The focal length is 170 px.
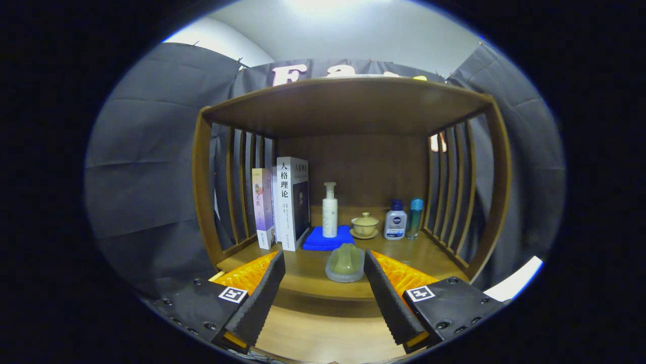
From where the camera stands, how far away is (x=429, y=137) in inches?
16.80

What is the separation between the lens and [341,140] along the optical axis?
0.521 m

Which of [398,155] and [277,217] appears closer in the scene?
[277,217]

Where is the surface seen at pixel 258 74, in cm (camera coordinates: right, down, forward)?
(-55.6, -106.8, 94.3)

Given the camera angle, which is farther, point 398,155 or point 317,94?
point 398,155

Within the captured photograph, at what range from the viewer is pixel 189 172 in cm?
68.2

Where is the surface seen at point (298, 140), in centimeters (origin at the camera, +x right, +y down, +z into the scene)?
(-9.9, -19.4, 55.1)

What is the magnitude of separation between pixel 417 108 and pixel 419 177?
295 millimetres

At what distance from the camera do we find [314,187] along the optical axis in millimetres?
554

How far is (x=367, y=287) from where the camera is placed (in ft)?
0.796

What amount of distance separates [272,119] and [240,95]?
0.129m

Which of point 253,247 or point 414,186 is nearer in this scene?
point 253,247

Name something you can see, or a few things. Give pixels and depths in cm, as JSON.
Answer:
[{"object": "blue cloth", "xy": [323, 240], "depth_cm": 41.2}, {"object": "wooden countertop", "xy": [303, 284], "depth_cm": 25.9}, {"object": "small white bottle", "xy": [395, 221], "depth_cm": 42.9}, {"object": "top shelf", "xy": [348, 103], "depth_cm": 26.7}, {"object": "saucer", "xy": [364, 238], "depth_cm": 44.8}, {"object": "white pump bottle", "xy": [331, 209], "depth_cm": 44.9}]

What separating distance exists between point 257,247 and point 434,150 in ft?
1.988

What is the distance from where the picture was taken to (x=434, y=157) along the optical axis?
0.426m

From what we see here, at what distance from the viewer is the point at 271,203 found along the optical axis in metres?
0.404

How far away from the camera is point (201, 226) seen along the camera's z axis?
25.3 cm

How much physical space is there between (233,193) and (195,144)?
17.0 centimetres
